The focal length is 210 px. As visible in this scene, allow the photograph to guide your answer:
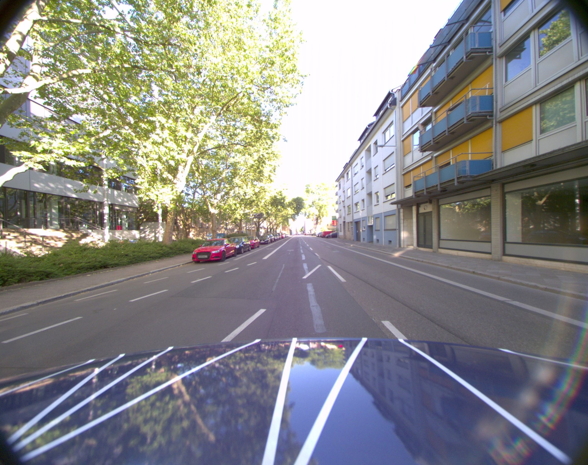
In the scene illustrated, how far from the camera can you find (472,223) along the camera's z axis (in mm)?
12800

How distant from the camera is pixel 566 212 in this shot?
1270 cm

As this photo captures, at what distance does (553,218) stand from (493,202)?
26.3ft

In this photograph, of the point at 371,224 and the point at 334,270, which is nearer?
the point at 334,270

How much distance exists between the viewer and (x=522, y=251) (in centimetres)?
806

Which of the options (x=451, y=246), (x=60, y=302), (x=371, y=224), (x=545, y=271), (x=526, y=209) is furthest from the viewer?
(x=371, y=224)

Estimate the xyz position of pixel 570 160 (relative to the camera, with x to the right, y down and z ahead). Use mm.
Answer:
(8226, -2208, 6172)

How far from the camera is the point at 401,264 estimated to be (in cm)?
1063

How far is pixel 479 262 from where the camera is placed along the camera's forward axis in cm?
952

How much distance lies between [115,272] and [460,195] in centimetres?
1784

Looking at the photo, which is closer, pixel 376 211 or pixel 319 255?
pixel 319 255

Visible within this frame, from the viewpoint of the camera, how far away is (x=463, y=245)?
10958 mm

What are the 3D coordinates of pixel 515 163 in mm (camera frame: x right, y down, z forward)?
(8874, -2882, 8314)

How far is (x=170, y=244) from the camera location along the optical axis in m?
14.9

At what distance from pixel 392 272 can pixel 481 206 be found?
9199 millimetres

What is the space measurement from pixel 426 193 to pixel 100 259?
16.6 metres

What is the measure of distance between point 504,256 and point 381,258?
18.2 feet

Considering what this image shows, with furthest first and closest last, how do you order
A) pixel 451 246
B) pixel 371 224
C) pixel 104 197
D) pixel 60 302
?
pixel 371 224
pixel 104 197
pixel 451 246
pixel 60 302

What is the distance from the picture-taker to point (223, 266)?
37.4 ft

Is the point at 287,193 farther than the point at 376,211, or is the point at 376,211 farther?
the point at 287,193

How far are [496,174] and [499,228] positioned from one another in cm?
247

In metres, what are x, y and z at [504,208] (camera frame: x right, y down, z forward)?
(8.83, -1.09, 8.72)

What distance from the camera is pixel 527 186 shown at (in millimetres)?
7842
